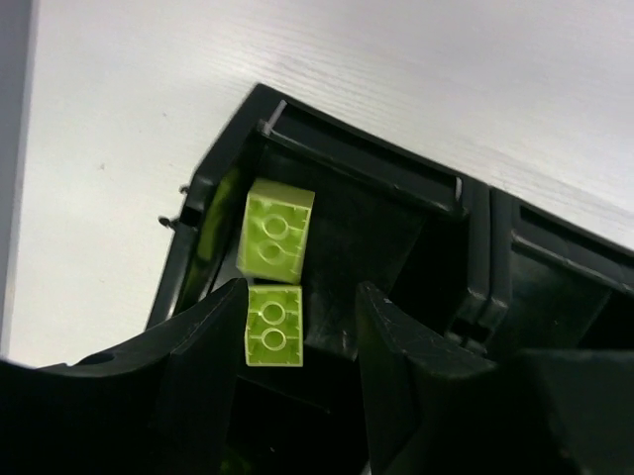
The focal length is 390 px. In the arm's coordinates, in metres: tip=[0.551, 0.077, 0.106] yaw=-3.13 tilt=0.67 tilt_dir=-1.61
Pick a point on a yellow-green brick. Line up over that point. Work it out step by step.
Yellow-green brick: pixel (272, 328)
Where the gripper would land: (299, 257)
Gap right in the picture: about -0.014 m
Gap up in the picture: about -0.043 m
Picture right, in the arm's axes = (cos(yaw), sin(yaw)) = (cos(-3.13), sin(-3.13)) = (-1.000, -0.012)
Picture up, in the arm's axes = (-sin(yaw), cos(yaw)) = (0.012, -1.000)
Move = gap right * picture right + gap up * picture up = -0.014 * (-1.000, -0.012) + (-0.043) * (0.012, -1.000) = (0.013, 0.043) m
Target = tip + move = (0.551, 0.077) + (0.013, 0.043) = (0.564, 0.120) m
Length of the move = sqrt(0.013^2 + 0.043^2) = 0.045 m
Lined up to begin with (within 0.02 m)? 0.045 >= 0.02, so no
